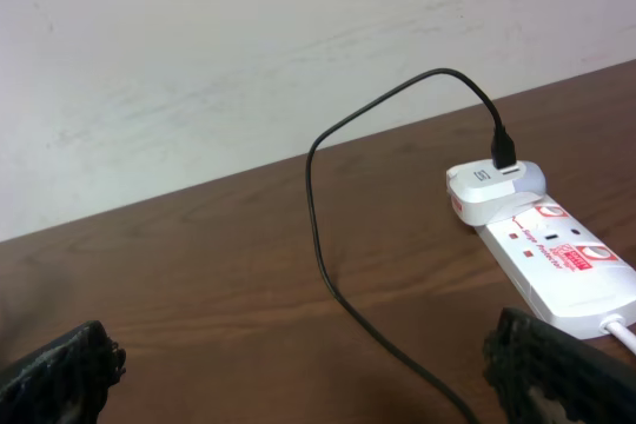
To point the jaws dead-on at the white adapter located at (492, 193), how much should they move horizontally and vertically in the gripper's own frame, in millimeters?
157 mm right, then 42 mm down

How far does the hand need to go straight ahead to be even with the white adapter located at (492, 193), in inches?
Approx. 8.2 in

